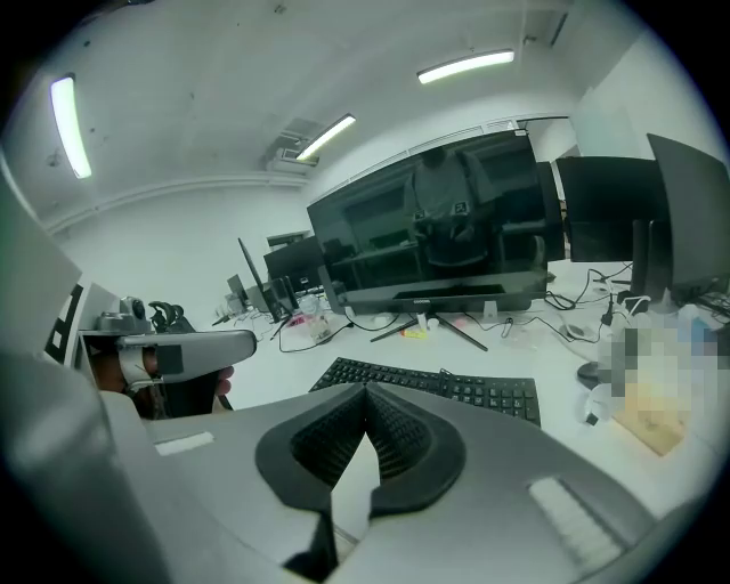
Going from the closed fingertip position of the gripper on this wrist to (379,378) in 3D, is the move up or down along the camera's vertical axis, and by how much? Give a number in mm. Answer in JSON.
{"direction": "down", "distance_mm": 125}

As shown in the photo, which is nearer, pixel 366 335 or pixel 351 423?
pixel 351 423

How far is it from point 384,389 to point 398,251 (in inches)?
15.20

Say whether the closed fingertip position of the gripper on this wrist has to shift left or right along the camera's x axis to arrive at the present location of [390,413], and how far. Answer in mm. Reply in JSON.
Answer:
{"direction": "right", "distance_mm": 20}

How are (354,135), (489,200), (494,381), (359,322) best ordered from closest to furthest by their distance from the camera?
(494,381) < (489,200) < (359,322) < (354,135)

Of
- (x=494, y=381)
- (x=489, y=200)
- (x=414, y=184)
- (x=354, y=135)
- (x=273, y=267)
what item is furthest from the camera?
(x=354, y=135)

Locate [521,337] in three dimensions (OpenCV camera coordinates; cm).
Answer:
(38.6, 10.4, 33.1)

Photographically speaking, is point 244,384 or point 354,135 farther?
point 354,135

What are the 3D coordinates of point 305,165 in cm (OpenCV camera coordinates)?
(-122.9, -266.2, 296.5)

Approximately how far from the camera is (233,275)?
2441 millimetres

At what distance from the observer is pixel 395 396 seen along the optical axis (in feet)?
0.277

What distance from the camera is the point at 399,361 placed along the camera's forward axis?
0.419 metres

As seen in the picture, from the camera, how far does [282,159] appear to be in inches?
95.31

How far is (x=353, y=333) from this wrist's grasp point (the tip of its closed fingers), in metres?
0.532

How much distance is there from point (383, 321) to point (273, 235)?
129.97 inches

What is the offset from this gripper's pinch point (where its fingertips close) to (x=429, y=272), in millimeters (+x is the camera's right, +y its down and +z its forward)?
(169, -110, 308)

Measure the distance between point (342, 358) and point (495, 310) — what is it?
46.9 cm

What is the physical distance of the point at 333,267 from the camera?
57.5 cm

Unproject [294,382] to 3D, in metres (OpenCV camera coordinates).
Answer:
(-0.196, 0.247, 0.435)

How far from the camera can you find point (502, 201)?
26.8 cm

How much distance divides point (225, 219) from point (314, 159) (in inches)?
81.97

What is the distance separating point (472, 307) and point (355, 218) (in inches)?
17.43

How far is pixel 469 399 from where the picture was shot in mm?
231

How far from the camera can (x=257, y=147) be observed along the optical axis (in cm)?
219.4

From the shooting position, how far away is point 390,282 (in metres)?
0.486

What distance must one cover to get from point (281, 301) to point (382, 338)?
808mm

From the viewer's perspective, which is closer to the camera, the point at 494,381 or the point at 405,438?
the point at 405,438
